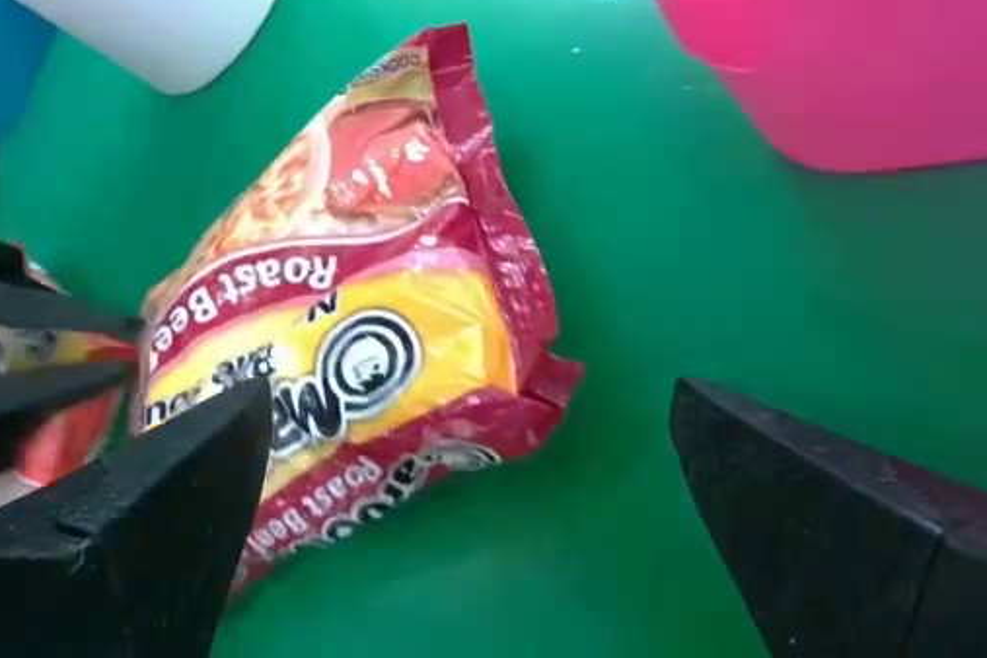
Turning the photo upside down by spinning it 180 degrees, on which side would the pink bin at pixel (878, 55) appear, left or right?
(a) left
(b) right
(a) left
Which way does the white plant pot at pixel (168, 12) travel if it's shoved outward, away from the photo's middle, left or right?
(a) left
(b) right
(a) left
